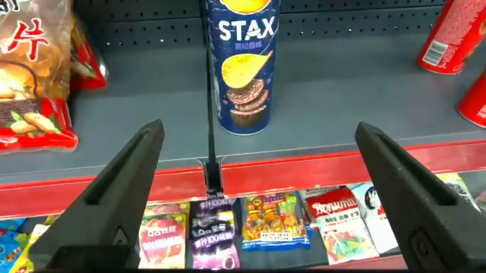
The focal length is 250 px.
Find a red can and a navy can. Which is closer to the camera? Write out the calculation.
Red can: pixel (456, 36), depth ≈ 36.0 cm
Navy can: pixel (241, 19), depth ≈ 20.3 cm
Compare the depths: 20.3 < 36.0
Closer: navy can
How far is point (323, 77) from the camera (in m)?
0.391
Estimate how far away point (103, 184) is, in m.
0.086
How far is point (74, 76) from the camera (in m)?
0.381
